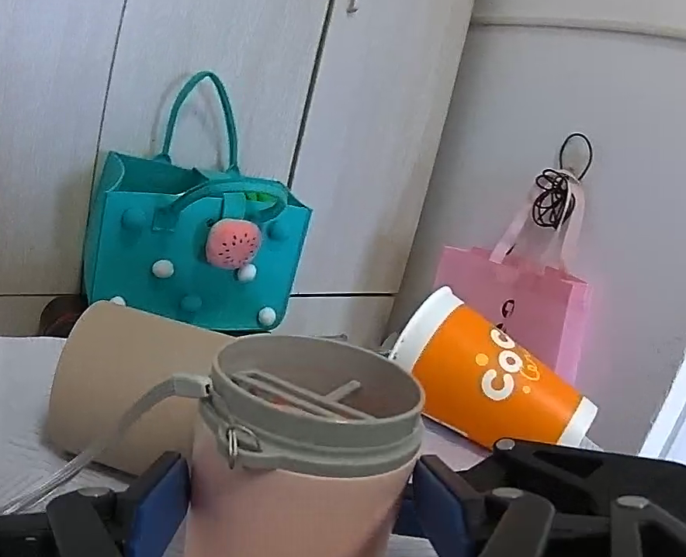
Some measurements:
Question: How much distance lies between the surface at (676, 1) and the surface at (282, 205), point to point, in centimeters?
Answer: 74.1 centimeters.

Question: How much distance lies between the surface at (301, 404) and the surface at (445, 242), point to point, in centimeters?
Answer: 110.1 centimeters.

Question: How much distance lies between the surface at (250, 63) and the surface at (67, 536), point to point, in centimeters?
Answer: 90.3 centimeters.

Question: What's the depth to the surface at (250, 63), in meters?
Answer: 0.884 meters.

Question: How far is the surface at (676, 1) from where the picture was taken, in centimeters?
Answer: 76.5 centimeters.

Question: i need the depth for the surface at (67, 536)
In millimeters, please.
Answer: 77 millimeters.

